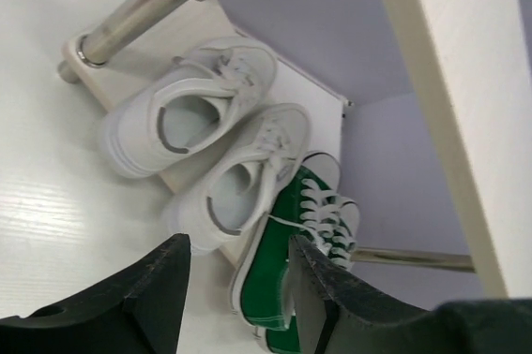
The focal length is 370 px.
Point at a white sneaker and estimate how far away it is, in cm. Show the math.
Position in the image: (216, 84)
Edges: (164, 76), (217, 139)
Apparent size = √((217 - 164)² + (139 - 76)²) = 82 px
Real size ≈ 7.5 cm
Distance from the camera = focal length · real size / apparent size = 370 · 7.5 / 82 = 33.8 cm
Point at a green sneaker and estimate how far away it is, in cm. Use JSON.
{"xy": [260, 299], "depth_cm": 41.0}
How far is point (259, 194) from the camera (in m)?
0.37
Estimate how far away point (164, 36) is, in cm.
38.4
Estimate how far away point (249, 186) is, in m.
0.37
